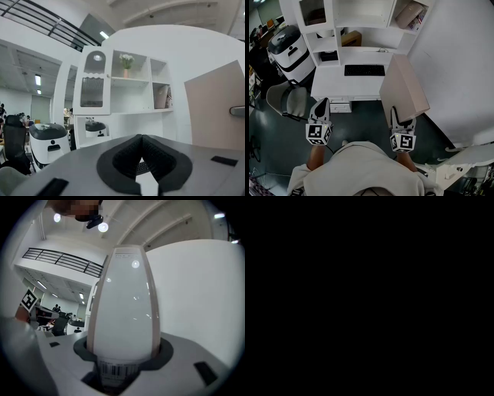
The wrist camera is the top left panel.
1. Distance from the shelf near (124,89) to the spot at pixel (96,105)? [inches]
That's roughly 16.8in.
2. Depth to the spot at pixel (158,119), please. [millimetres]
About 1015mm.
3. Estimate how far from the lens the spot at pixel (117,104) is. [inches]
Depth: 36.2in.
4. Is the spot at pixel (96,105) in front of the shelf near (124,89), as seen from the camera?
yes
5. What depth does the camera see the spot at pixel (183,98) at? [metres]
Somewhere near 0.726m.
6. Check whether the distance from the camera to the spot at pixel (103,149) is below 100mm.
yes
